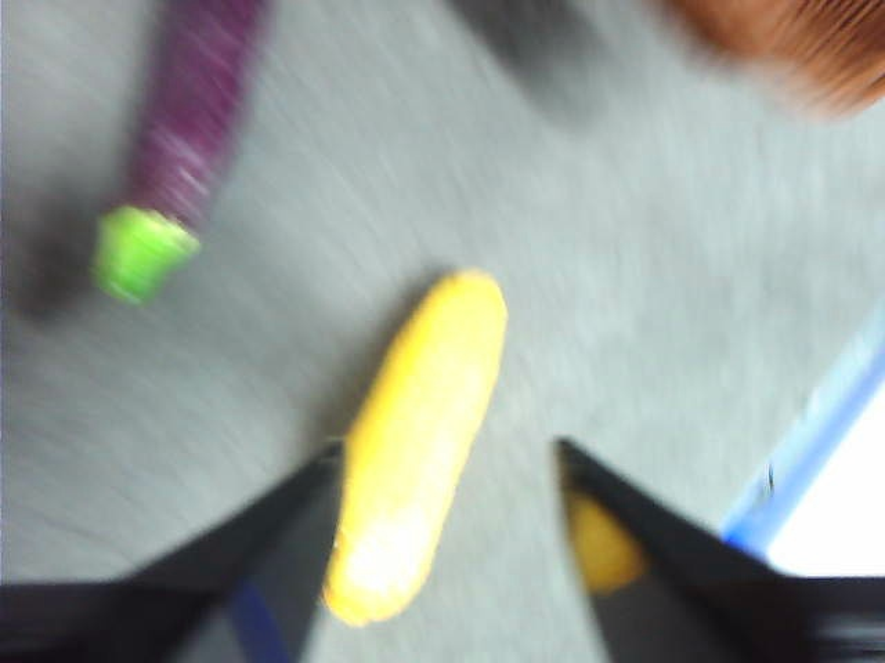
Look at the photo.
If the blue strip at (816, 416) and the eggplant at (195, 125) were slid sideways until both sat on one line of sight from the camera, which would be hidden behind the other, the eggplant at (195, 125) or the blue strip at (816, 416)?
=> the blue strip
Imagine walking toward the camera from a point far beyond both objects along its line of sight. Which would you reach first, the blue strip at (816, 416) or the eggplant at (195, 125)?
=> the blue strip
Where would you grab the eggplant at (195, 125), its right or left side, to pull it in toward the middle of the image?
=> right
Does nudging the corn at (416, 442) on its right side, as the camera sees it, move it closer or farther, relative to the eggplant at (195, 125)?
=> closer
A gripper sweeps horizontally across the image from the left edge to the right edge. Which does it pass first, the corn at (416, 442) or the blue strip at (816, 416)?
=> the corn
